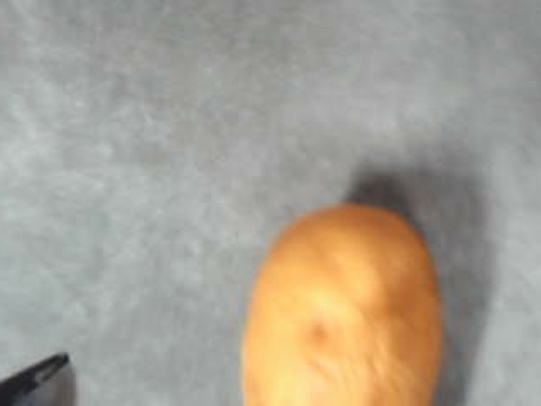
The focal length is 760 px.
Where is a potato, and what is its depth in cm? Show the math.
Pixel: (342, 339)
Edge pixels: (243, 338), (436, 371)
Size in the image = √((436 - 243)² + (371 - 338)²) = 196 px
Actual size ≈ 6.0 cm
Distance from the camera = focal length · actual size / size in the image = 760 · 6.0 / 196 = 23.3 cm
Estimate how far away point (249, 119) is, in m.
0.279
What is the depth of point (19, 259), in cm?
33.7
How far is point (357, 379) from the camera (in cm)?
21.6
